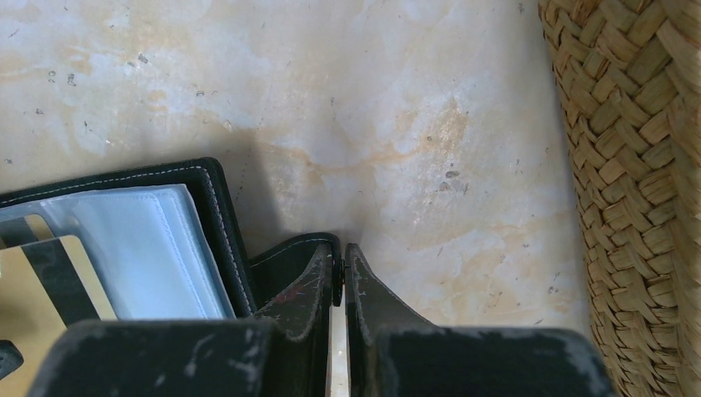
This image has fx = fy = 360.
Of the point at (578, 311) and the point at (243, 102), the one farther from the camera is the point at (578, 311).
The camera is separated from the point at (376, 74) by 0.128 metres.
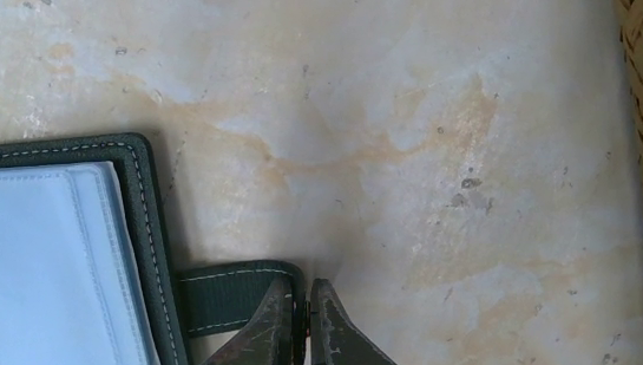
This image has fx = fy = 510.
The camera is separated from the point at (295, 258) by 0.148 metres.
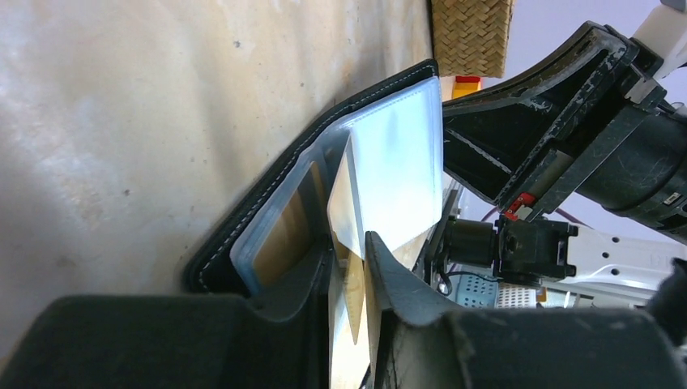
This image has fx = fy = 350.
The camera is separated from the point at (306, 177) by 0.137 metres.
